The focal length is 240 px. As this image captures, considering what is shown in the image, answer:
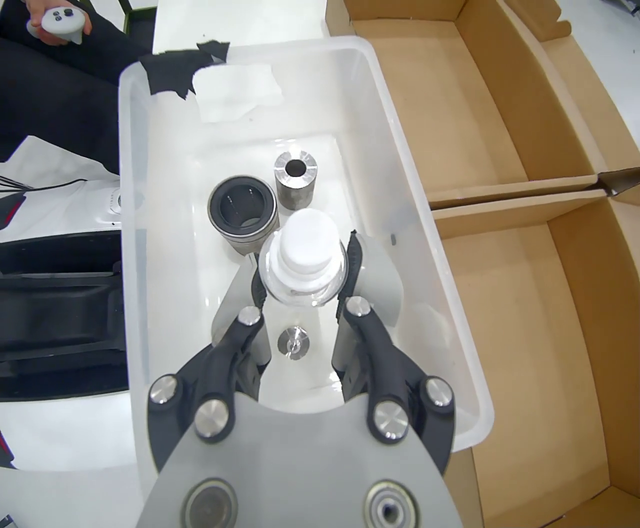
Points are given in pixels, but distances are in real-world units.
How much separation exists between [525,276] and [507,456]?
18.1cm

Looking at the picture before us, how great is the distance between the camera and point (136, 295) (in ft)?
0.43

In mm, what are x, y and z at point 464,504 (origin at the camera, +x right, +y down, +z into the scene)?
(140, 232, 195)

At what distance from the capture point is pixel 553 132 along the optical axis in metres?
0.24

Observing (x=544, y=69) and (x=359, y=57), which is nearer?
(x=359, y=57)

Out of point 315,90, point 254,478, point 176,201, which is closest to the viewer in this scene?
point 254,478

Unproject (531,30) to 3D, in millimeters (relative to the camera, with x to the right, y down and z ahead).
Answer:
(363, -368, 344)

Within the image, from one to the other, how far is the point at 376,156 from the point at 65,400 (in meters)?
0.62

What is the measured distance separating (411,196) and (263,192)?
0.11 metres

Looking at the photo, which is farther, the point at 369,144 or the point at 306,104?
the point at 306,104

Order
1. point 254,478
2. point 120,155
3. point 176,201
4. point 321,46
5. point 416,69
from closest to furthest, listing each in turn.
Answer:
1. point 254,478
2. point 120,155
3. point 321,46
4. point 176,201
5. point 416,69

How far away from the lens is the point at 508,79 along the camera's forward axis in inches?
10.97

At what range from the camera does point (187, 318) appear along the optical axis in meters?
0.22

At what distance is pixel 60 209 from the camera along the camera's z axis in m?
0.46

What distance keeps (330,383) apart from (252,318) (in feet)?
0.55

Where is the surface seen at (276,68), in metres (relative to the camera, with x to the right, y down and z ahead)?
(-0.030, -0.153, 0.193)

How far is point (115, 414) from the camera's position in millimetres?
391

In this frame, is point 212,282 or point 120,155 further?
point 212,282

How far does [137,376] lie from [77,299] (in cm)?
55.4

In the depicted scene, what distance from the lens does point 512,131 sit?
28.7cm

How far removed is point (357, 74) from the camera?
0.661 ft

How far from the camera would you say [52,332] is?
0.46m

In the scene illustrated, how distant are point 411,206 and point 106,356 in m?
0.67
